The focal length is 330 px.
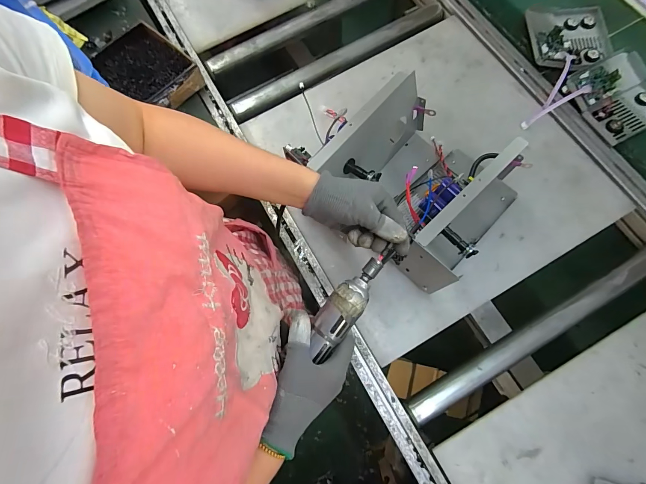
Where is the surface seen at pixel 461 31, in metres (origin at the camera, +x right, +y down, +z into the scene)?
(0.336, -0.511, 0.797)

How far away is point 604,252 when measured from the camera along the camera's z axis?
2.329 feet

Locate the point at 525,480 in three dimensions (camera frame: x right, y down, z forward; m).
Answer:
(0.322, 0.379, 0.522)

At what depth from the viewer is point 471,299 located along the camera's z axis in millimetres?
606

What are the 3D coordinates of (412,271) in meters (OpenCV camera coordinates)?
(0.158, 0.052, 0.583)

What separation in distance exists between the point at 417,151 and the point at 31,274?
0.66m

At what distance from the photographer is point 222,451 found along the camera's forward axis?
0.766ft

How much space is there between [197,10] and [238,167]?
2.359 feet

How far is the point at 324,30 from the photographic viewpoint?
958mm

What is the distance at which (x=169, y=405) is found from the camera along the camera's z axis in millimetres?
198

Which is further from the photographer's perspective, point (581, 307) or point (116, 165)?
point (581, 307)

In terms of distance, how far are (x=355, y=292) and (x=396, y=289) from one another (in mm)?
273

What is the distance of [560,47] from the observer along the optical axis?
70.3 cm

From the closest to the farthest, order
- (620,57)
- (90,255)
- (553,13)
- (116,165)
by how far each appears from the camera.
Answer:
(90,255) < (116,165) < (620,57) < (553,13)

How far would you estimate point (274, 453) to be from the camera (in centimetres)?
31.9

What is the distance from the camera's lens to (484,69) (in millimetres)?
770

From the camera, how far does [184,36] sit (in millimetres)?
806

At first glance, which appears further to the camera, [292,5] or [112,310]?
[292,5]

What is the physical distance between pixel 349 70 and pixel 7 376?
0.79m

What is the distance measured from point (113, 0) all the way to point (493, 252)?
3.491 ft

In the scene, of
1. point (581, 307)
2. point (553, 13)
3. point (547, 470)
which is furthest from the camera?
point (553, 13)

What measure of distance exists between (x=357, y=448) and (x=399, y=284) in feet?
2.87

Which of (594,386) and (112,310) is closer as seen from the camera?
(112,310)
